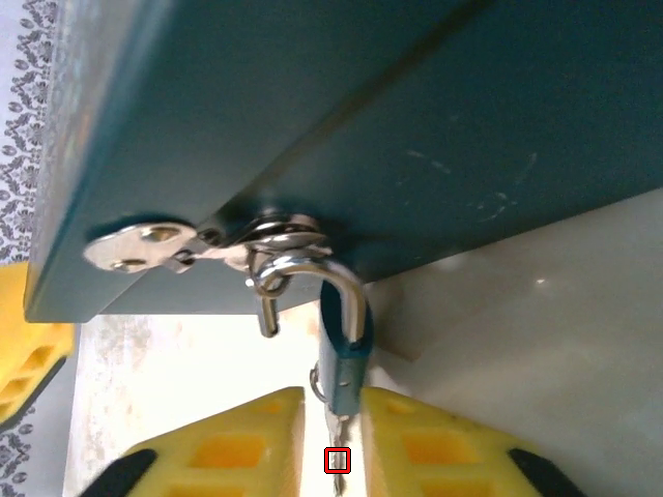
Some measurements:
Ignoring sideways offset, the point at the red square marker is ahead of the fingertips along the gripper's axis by 0.4 in.
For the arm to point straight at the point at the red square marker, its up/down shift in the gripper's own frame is 1.2 in down.
